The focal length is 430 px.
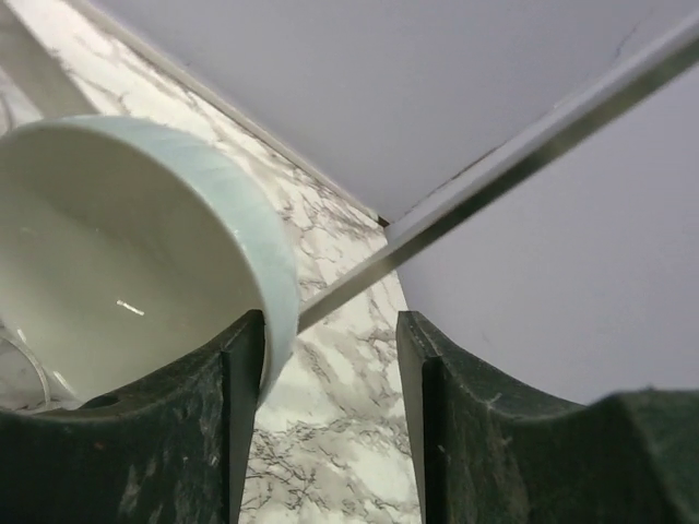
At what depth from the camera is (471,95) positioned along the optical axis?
58.0 cm

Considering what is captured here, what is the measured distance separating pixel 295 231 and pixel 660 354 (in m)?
0.394

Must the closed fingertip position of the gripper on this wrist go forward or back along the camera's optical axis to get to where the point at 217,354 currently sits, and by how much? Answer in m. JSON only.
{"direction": "back", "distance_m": 0.049}

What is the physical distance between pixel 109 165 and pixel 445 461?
133mm

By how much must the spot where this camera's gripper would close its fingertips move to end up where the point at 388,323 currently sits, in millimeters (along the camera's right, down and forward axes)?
(51, 55, 376)

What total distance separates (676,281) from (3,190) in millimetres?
547

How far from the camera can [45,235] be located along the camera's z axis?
0.160 m

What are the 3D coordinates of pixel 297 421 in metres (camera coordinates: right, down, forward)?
(-0.041, 0.119, 0.323)

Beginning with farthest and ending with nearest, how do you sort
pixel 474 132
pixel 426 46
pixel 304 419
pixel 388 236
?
pixel 388 236 > pixel 474 132 > pixel 426 46 > pixel 304 419

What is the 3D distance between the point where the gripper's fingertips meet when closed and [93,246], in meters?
0.100

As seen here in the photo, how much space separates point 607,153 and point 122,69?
558 mm

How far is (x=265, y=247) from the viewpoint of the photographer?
13.3 cm

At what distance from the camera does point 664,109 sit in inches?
20.43

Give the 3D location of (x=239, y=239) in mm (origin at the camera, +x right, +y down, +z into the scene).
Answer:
(-31, -7, 121)

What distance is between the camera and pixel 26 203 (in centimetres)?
15.0

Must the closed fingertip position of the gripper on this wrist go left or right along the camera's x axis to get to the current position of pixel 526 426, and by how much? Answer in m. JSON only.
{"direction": "right", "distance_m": 0.025}

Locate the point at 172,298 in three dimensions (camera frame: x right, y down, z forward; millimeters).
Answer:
(-74, 14, 177)

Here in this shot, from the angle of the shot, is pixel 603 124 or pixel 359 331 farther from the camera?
pixel 359 331

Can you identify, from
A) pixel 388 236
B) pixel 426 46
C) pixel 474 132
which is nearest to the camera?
pixel 426 46

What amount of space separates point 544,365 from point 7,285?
19.52 inches

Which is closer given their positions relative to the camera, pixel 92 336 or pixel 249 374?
pixel 249 374

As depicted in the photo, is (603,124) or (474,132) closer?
(603,124)

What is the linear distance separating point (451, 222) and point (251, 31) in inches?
15.27

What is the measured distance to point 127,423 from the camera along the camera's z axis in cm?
5.5

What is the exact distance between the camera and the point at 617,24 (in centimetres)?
53.8

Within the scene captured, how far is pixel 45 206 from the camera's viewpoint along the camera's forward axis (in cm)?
15.3

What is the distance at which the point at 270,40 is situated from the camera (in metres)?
0.477
